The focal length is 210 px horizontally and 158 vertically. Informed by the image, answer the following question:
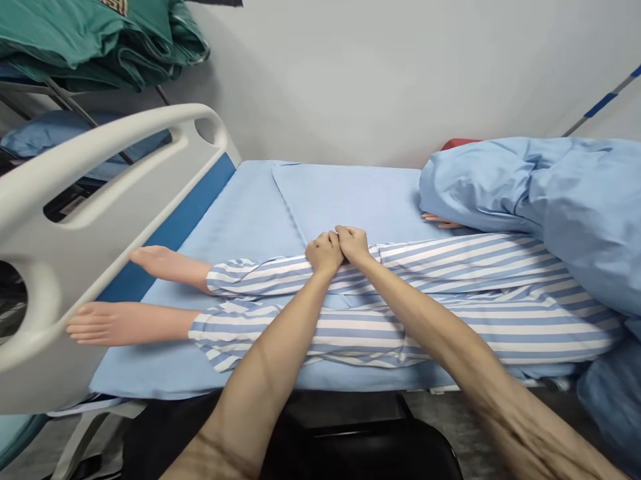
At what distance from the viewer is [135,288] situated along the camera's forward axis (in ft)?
1.482

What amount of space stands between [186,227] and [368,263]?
1.613 ft

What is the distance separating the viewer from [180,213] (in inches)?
22.21

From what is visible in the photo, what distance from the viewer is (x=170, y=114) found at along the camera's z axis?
1.713 ft

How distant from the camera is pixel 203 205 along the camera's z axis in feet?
2.150

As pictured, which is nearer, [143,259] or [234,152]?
[143,259]

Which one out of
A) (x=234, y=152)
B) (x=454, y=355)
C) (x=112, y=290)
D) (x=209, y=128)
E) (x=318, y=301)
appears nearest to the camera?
(x=454, y=355)

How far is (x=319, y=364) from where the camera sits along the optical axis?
0.363 metres

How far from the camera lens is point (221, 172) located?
741 millimetres

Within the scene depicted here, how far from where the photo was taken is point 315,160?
1.207 m

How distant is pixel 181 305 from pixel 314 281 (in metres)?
0.312

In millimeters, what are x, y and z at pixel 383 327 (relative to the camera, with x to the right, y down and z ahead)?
(107, 192, 333)

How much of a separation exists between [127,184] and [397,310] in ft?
1.838

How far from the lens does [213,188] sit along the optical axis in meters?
0.702

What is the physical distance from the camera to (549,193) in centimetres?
32.9

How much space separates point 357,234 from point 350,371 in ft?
1.041

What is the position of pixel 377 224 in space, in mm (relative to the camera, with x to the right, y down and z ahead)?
(178, -63, 616)

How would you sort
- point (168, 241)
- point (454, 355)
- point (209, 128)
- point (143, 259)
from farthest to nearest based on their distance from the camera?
point (209, 128) → point (168, 241) → point (143, 259) → point (454, 355)

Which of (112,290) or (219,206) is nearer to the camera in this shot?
(112,290)

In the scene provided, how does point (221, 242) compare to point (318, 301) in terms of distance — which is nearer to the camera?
point (318, 301)

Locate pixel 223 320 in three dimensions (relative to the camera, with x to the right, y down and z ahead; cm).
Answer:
(-15.8, 17.7, 37.4)

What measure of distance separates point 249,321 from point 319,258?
0.181m

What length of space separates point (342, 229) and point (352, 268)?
11.3 cm
